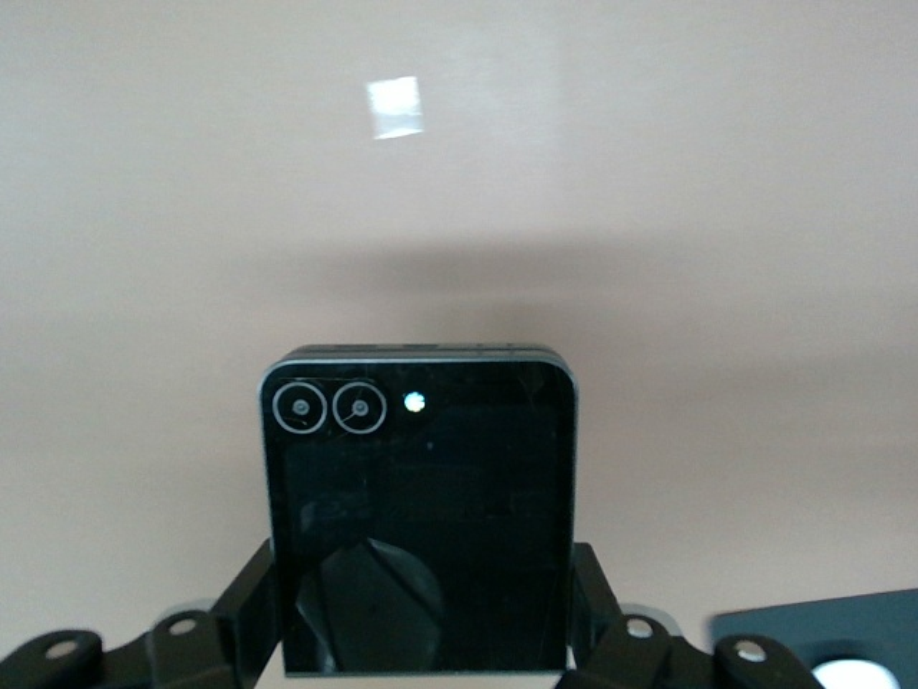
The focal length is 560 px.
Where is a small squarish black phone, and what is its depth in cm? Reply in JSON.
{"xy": [419, 460], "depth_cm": 12.6}
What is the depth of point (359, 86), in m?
0.307
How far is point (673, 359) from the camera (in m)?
0.348
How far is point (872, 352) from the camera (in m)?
0.341
